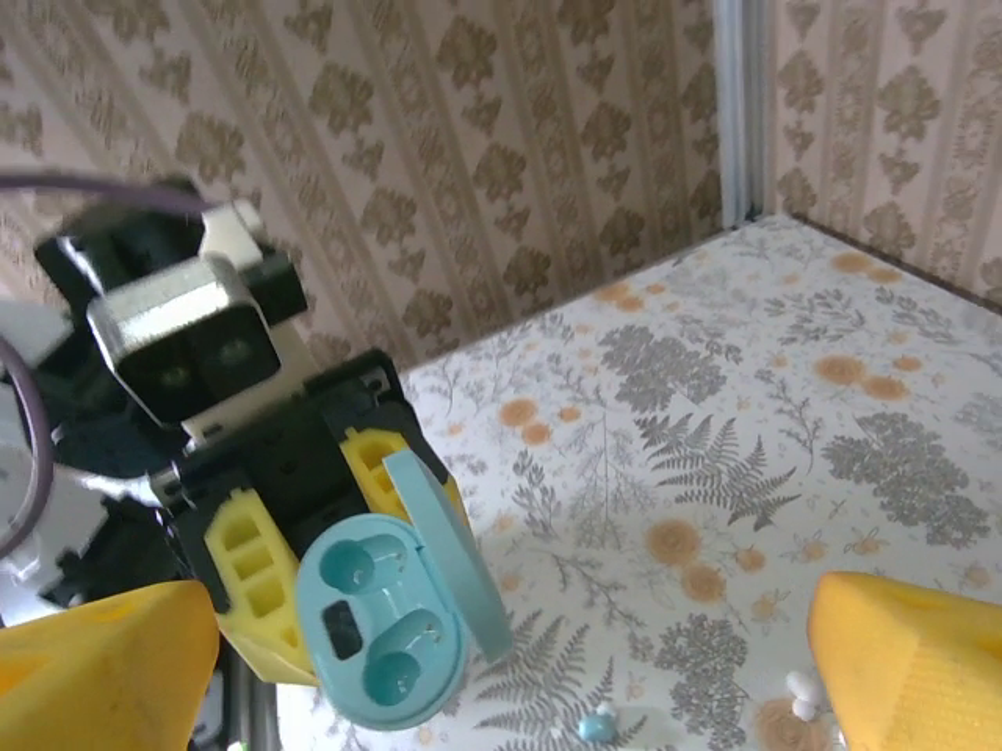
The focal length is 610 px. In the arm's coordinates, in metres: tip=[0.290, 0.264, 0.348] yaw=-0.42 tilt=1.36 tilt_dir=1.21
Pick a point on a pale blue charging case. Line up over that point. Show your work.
Pale blue charging case: pixel (392, 593)
Going straight down, the gripper lands: below the picture
Gap right in the picture ≈ -0.047 m
Gap up in the picture ≈ 0.046 m
Picture right, in the arm's axes = (cos(yaw), sin(yaw)) = (cos(-0.42), sin(-0.42)) = (0.913, -0.408)
Picture up, in the arm's axes = (-sin(yaw), cos(yaw)) = (0.408, 0.913)
Move = gap right × picture right + gap up × picture up = -0.047 × (0.913, -0.408) + 0.046 × (0.408, 0.913) = (-0.024, 0.061) m
Target = tip + move = (0.290, 0.264) + (-0.024, 0.061) = (0.266, 0.325) m
Length of the move = √((-0.024)² + 0.061²) = 0.066 m
Lined up to begin with (within 0.02 m)? 0.066 ≥ 0.02, so no
